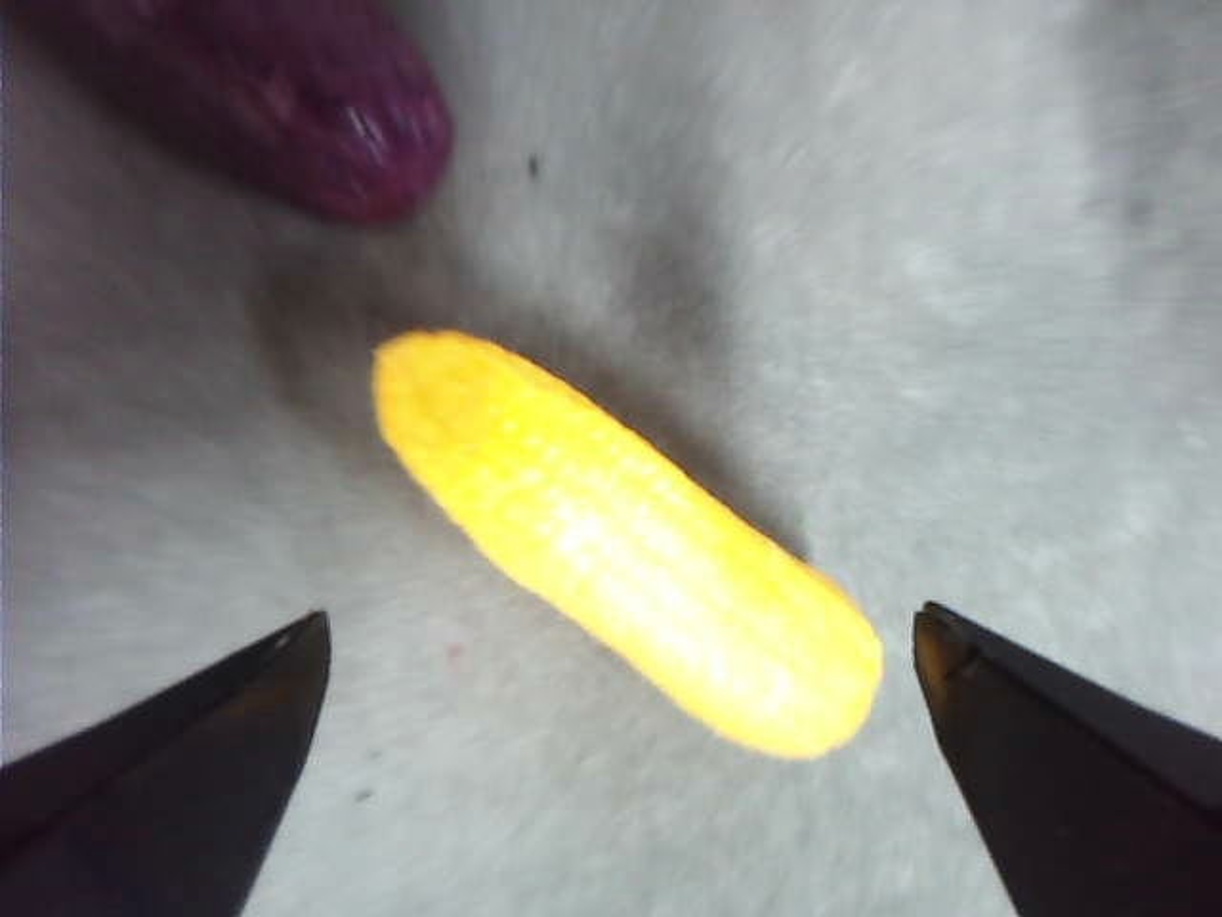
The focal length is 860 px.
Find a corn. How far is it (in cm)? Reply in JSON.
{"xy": [621, 545], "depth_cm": 16.7}
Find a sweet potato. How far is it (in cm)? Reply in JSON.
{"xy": [289, 98], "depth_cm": 14.5}
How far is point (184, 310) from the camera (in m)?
0.171
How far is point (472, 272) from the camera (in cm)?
19.7
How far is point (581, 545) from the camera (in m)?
0.166
